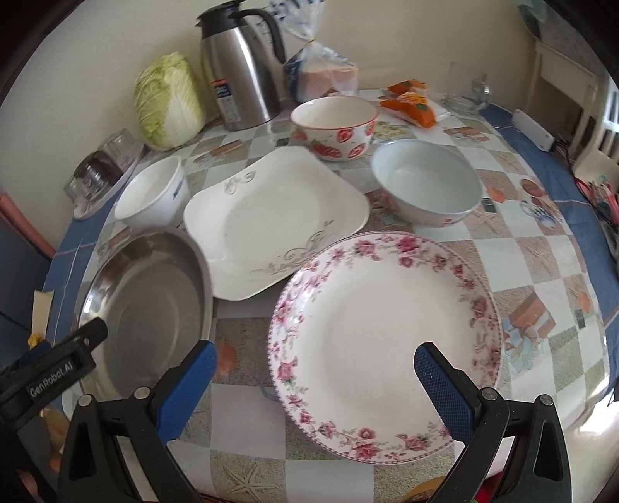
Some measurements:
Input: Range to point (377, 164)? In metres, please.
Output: Approximately 0.202 metres.
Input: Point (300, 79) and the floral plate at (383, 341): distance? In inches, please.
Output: Approximately 15.5 inches.
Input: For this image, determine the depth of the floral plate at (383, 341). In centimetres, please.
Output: Approximately 16.7 centimetres.
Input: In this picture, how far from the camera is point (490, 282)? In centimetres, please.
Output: Approximately 17.9 centimetres.
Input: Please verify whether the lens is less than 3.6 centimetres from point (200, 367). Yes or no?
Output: No.
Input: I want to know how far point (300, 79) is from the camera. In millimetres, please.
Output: Approximately 292 millimetres.
